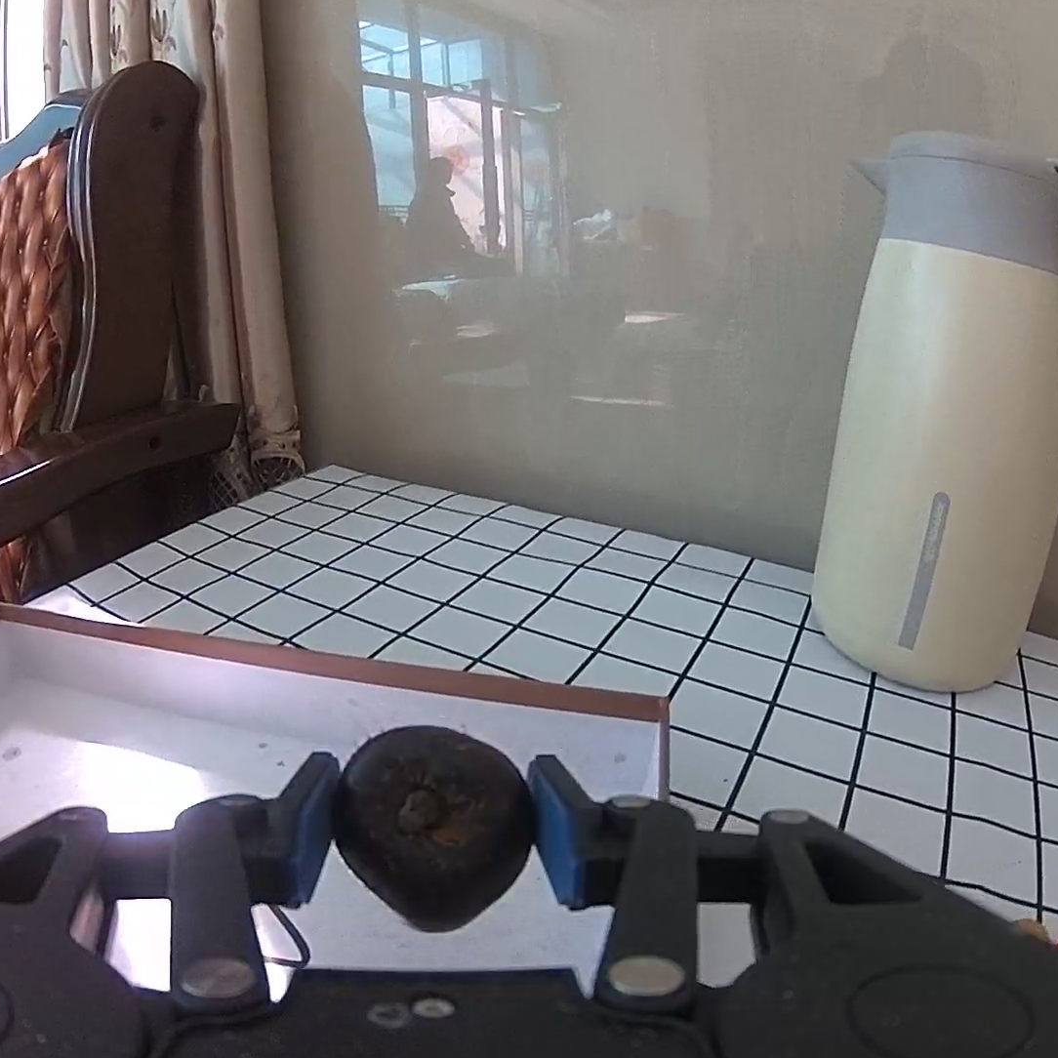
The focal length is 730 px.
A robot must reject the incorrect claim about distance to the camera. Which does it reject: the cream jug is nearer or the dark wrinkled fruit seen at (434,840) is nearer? the cream jug is nearer
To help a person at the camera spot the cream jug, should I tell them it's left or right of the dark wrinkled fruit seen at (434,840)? right
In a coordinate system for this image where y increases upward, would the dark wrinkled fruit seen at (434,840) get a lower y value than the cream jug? yes
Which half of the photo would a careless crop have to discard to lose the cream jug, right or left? right
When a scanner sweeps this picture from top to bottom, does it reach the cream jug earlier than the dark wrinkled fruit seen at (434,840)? yes
